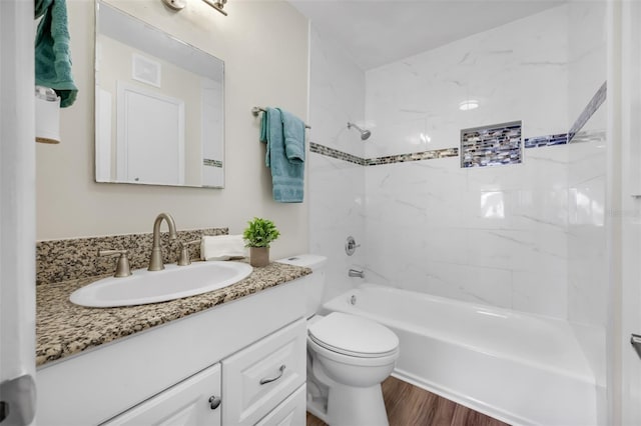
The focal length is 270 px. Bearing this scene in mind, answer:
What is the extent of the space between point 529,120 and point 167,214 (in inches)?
92.7

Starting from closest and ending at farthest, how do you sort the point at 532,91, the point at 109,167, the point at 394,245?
the point at 109,167, the point at 532,91, the point at 394,245

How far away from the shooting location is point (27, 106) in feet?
0.81

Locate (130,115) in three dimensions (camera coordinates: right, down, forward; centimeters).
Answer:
(-75, -39, 106)

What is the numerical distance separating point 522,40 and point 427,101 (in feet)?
2.34

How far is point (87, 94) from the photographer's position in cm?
95

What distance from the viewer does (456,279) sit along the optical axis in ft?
7.16

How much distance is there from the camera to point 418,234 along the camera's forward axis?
2359 mm

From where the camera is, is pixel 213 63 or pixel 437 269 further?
pixel 437 269

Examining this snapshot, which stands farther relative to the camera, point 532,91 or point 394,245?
point 394,245

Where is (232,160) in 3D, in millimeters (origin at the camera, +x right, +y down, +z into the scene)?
(-472, -283, 1448)

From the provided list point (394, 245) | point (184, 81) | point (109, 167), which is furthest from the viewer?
point (394, 245)

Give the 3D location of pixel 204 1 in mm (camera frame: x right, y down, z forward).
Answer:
(-535, -979, 1242)

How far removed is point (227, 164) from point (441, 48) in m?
2.04

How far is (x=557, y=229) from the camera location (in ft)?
5.98

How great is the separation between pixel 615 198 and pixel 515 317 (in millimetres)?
1228

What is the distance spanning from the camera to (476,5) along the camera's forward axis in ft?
5.87

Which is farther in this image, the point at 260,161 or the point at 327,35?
the point at 327,35

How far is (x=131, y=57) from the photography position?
1.06 metres

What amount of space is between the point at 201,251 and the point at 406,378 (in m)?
1.51

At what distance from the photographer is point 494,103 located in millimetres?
2035

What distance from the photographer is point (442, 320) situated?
2.14m

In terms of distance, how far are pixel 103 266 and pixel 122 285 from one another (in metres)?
0.15
